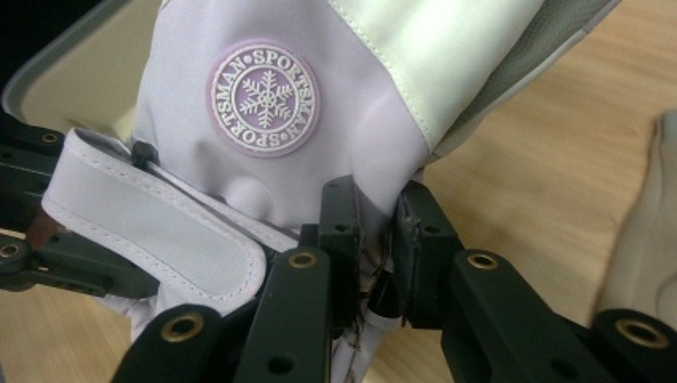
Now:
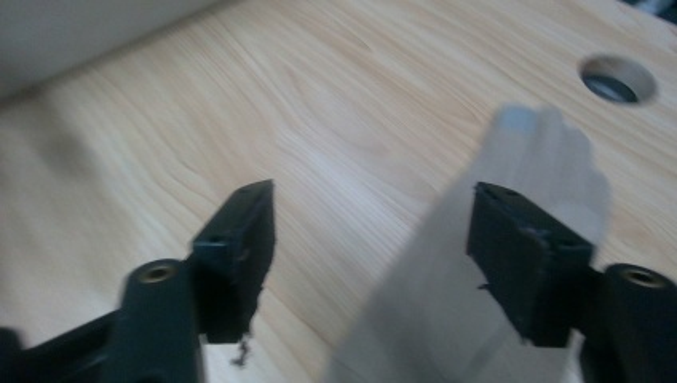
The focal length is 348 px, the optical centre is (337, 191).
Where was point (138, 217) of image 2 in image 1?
hidden
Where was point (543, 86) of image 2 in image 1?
out of view
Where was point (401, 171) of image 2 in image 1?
[568, 204]
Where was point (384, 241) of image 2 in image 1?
[575, 281]
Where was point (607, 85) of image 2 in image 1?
out of view
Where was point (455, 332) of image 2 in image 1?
out of view
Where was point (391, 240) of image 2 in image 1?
[583, 278]
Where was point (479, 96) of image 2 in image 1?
[627, 105]
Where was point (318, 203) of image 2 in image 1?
hidden
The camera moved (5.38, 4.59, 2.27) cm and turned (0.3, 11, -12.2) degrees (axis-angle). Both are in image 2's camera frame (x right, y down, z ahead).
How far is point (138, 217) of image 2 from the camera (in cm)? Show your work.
Match in image 1: hidden, so can't triangulate
Estimated depth ≈ 19.5 cm
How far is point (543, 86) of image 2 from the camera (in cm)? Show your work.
Match in image 1: out of view, so can't triangulate
Estimated depth ≈ 23.9 cm
